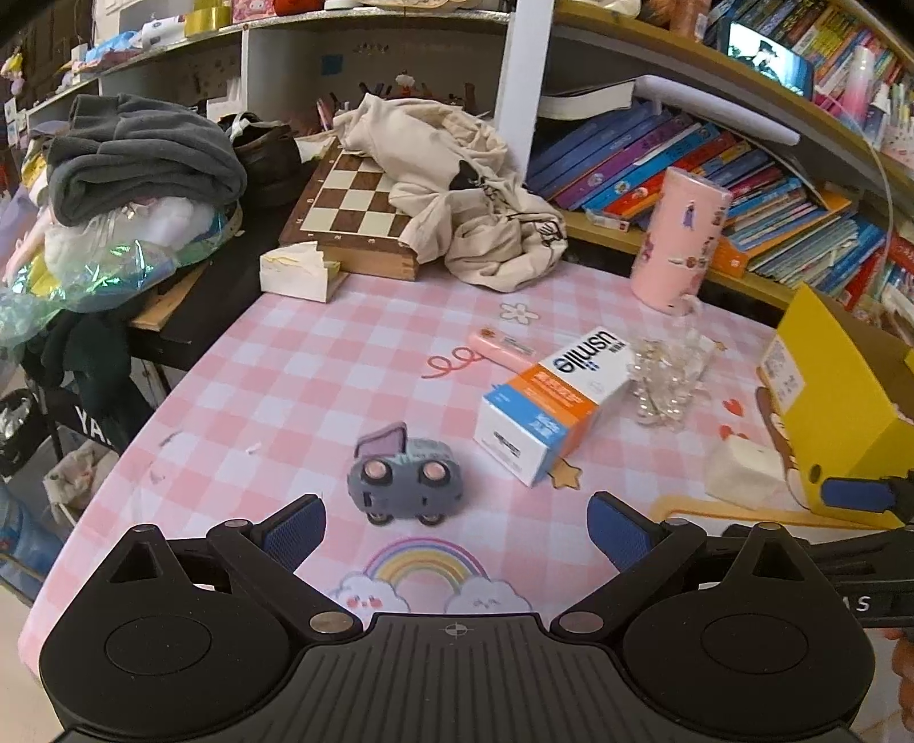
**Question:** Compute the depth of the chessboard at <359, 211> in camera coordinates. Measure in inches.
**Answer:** Somewhere near 15.8 in.

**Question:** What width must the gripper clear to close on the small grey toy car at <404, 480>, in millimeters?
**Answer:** It's about 60 mm across.

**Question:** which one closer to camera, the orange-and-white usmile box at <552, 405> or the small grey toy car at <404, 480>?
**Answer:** Should be the small grey toy car.

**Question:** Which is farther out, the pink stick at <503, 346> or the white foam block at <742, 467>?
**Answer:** That's the pink stick.

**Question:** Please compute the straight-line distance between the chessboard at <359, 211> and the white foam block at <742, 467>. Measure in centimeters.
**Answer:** It's about 41.2 cm.

